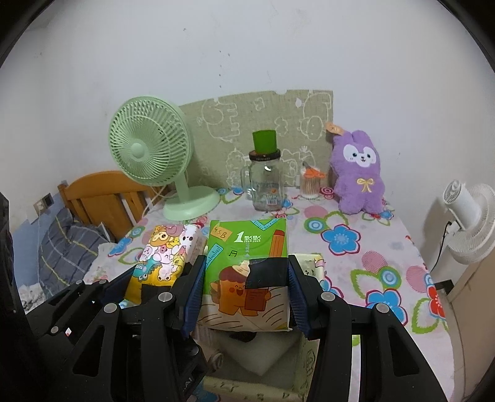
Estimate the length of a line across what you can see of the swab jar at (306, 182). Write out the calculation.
True size ≈ 5.5 cm
Endpoints: (299, 182), (320, 184)
Size in the image = sqrt((320 - 299)^2 + (184 - 182)^2) = 21 px
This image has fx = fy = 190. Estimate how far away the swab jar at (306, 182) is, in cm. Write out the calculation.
Depth = focal length * true size / size in the image = 190 * 5.5 / 21 = 49.8 cm
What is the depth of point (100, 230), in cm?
79.9
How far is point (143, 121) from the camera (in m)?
0.31
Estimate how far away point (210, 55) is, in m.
0.39
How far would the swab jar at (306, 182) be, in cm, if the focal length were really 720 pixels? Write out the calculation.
Depth = focal length * true size / size in the image = 720 * 5.5 / 21 = 188.6 cm
